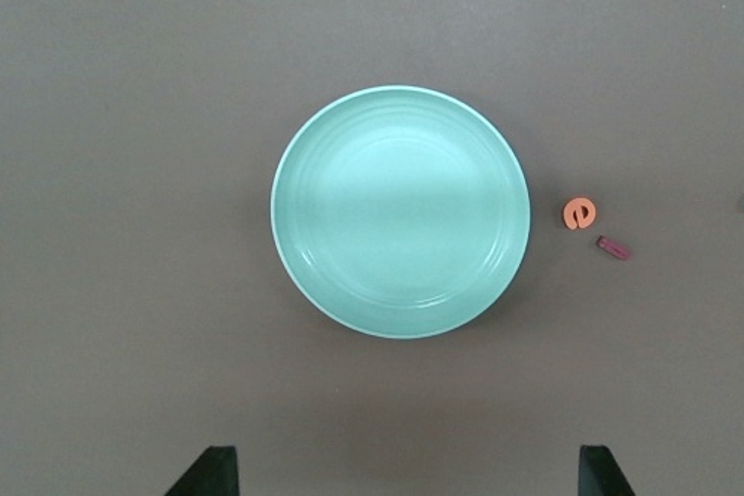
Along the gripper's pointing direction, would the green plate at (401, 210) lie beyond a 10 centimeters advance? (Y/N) Y
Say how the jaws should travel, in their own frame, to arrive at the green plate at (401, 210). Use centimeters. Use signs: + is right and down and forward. [-2.7, -5.9, 30.2]
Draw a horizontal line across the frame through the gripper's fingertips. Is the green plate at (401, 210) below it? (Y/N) N
